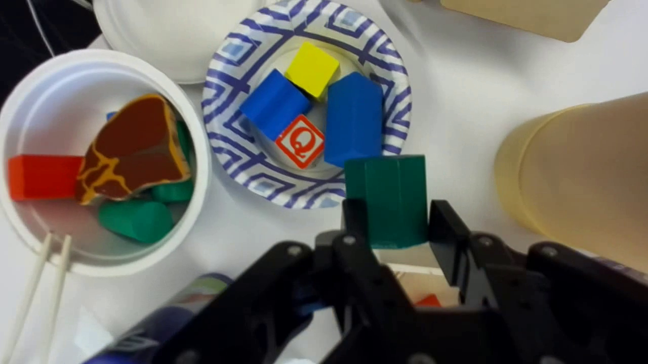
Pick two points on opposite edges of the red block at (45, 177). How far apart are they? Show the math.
Real size ~ 3.0 cm
Opposite edges: (45, 154), (45, 199)
Size in pixels = 199 - 154 = 45 px
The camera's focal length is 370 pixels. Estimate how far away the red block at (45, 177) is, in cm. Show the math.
Depth = focal length * real size / size in pixels = 370 * 3.0 / 45 = 24.7 cm
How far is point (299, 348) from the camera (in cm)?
31.8
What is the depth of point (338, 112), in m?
0.254
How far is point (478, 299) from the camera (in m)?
0.107
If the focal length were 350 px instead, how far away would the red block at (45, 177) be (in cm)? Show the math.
Depth = focal length * real size / size in pixels = 350 * 3.0 / 45 = 23.3 cm
